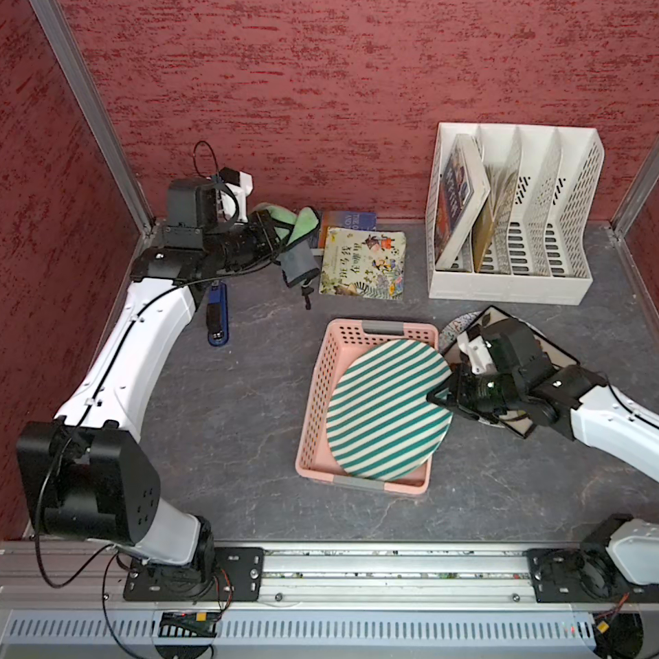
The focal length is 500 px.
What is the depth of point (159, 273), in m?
0.564
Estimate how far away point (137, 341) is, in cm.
49.8
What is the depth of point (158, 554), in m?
0.570
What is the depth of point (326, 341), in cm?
93.1
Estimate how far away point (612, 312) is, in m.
1.078
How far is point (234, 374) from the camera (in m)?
0.974
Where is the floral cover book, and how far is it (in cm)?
(356, 262), 113.0 cm
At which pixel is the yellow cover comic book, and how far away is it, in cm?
(494, 216), 92.1 cm
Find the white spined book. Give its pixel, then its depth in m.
(466, 190), 0.951 m
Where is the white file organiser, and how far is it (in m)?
(512, 213), 1.047 m
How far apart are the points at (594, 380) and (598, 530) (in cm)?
24.5
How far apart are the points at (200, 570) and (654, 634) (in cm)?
65.0
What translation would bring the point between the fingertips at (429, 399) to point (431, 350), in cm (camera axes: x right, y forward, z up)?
1.0, 4.8, 7.3
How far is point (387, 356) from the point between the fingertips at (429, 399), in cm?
13.1
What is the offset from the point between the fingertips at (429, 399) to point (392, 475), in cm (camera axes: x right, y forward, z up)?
-6.5, -5.2, -10.5
